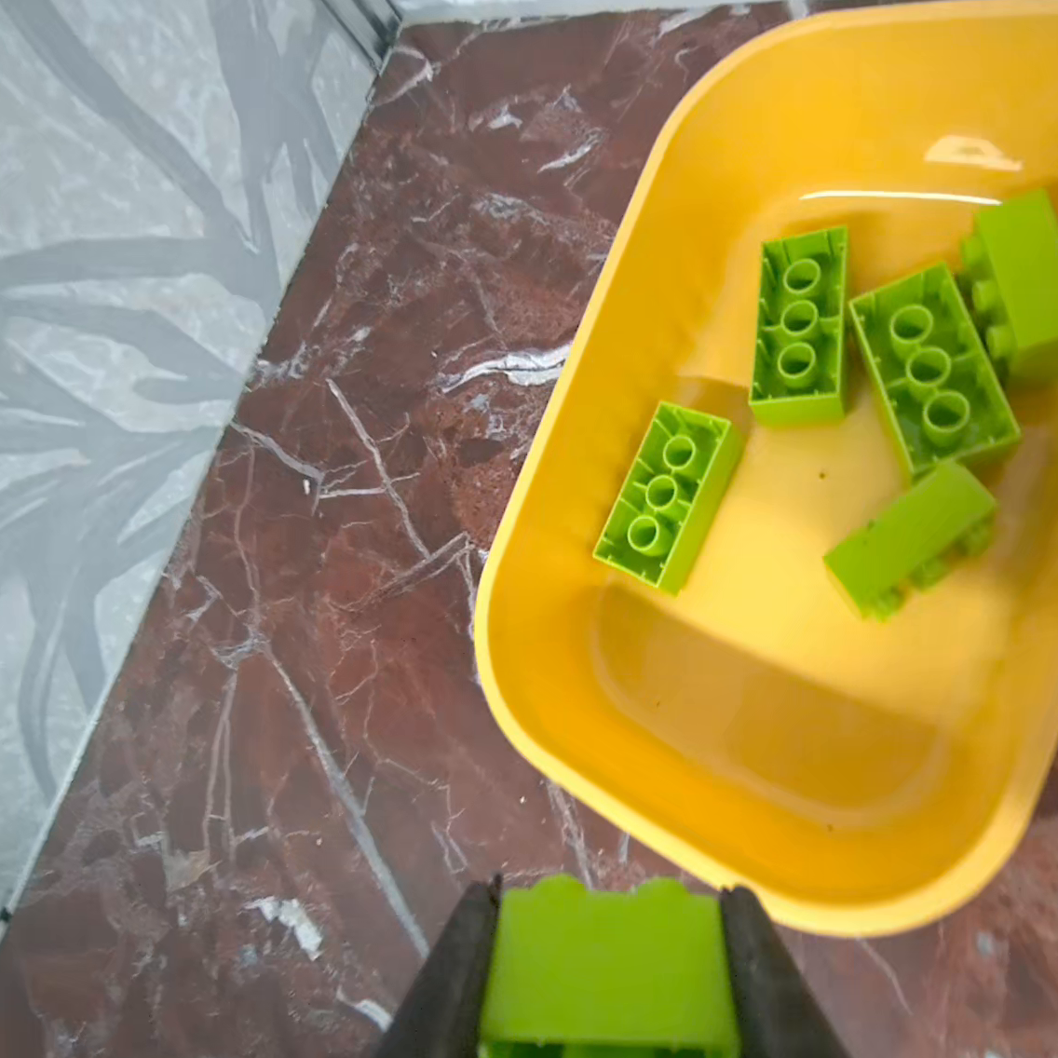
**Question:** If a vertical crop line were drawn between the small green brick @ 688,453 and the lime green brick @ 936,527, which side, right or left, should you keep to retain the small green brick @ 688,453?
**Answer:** left

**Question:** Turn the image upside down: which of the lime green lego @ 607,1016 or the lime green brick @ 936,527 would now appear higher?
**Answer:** the lime green lego

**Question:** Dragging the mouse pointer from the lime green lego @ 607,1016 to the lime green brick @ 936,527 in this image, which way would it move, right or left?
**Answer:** right

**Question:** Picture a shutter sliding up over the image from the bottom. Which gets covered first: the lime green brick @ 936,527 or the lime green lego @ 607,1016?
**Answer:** the lime green lego

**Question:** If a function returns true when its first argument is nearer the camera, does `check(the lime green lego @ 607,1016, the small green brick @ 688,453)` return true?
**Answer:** yes

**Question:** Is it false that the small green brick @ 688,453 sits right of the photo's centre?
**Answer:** no

